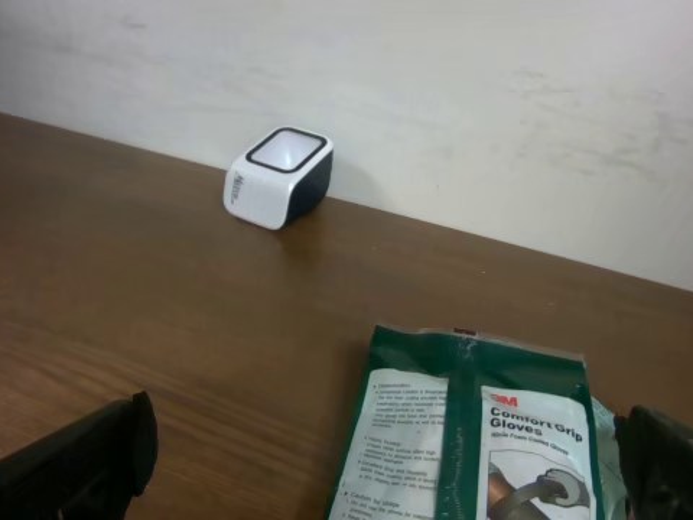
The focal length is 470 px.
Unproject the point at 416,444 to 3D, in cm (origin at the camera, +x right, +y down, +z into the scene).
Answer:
(3.8, 10.0, 25.3)

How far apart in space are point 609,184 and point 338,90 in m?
0.354

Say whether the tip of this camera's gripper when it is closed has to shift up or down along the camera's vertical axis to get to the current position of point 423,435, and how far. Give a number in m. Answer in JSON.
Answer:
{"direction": "down", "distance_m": 0.062}

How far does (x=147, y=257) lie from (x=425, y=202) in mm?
346

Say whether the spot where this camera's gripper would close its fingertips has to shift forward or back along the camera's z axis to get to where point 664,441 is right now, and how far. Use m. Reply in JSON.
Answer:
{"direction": "back", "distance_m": 0.019}

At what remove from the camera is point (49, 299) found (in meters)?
0.397

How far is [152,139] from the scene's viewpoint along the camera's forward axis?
0.724 metres

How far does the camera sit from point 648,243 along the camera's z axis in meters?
0.552

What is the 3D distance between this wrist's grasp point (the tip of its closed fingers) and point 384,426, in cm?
18.2

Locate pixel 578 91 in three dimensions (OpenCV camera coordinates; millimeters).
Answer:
(263, -191, 511)

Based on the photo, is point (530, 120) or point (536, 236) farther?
point (536, 236)

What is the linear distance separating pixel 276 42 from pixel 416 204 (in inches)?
10.81

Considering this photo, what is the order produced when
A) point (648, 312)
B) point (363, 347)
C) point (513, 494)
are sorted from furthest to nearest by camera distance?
1. point (648, 312)
2. point (363, 347)
3. point (513, 494)

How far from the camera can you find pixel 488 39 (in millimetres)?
519

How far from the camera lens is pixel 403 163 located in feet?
2.009

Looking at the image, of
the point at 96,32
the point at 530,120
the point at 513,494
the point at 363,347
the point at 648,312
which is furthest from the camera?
the point at 96,32

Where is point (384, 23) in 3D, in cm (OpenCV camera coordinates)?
(4.6, -27.9, 54.9)

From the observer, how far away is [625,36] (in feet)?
1.556

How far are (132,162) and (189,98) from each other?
0.398 feet

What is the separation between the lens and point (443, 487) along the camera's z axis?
0.227m

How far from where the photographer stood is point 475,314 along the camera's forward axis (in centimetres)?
44.9

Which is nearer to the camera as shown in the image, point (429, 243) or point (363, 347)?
point (363, 347)

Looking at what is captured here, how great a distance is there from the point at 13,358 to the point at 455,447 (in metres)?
0.302

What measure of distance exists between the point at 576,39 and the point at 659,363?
1.137 feet

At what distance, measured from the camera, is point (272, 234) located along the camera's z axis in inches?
21.39

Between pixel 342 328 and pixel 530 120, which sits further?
pixel 530 120

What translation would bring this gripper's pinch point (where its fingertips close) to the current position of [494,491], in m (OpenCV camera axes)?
(0.064, 0.076, 0.123)
